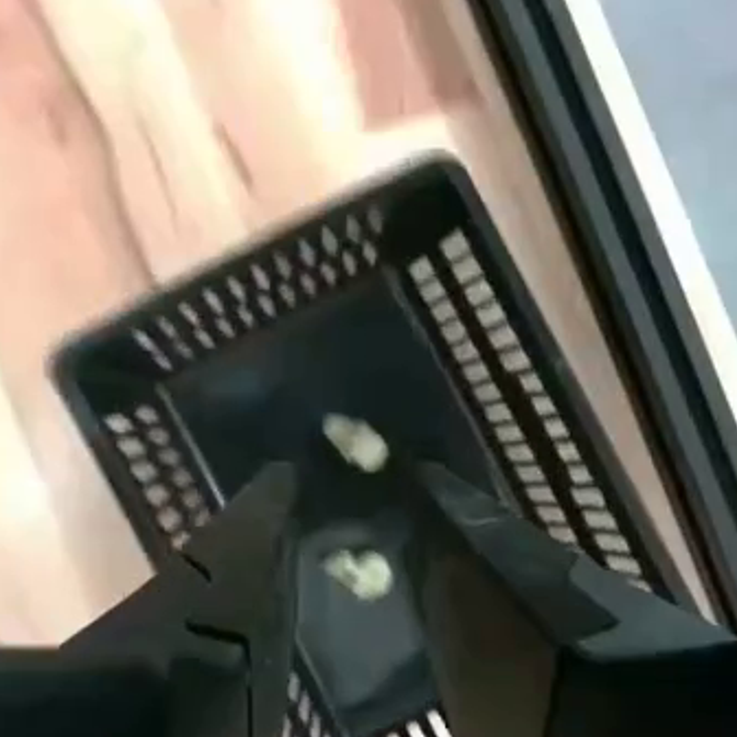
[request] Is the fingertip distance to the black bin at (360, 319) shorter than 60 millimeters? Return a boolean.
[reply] False
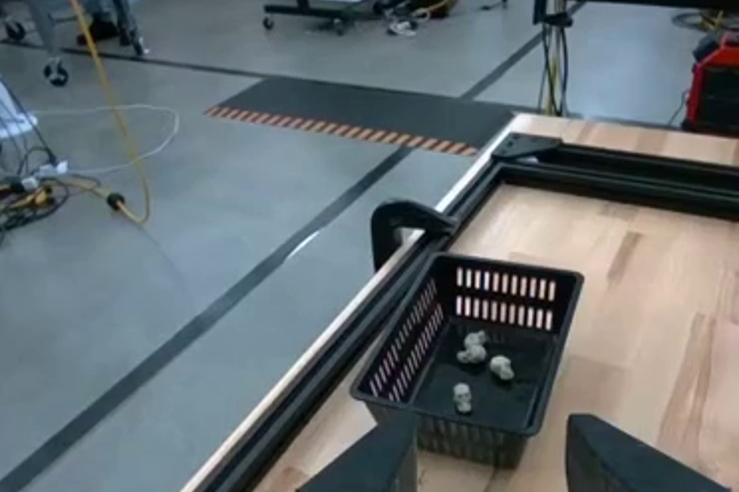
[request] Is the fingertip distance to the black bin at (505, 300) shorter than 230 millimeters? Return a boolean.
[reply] False
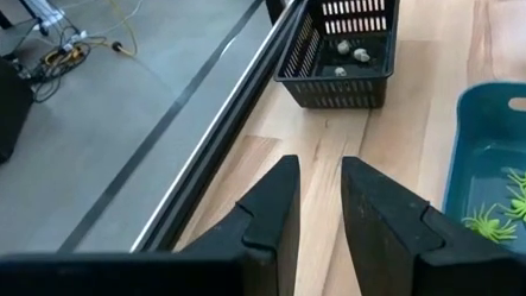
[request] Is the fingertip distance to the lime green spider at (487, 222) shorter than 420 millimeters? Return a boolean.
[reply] True
